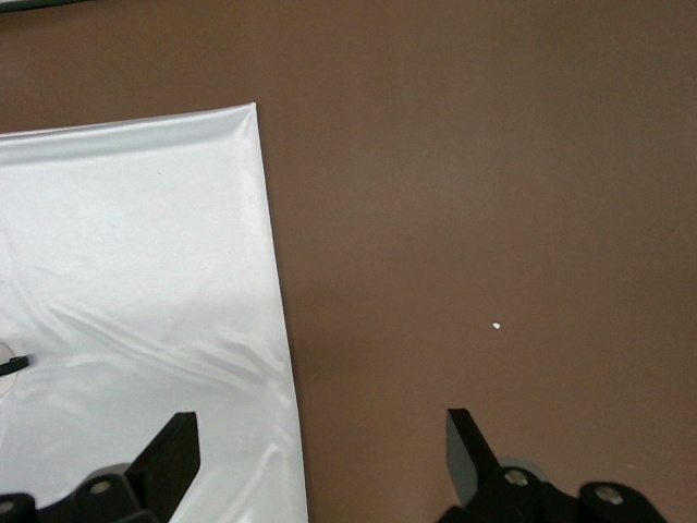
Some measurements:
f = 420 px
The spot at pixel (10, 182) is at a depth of 59.2 cm.
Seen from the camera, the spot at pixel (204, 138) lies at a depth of 58.6 cm.
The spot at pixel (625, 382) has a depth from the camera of 60.9 cm.
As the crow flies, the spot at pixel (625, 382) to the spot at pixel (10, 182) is 93.0 cm.
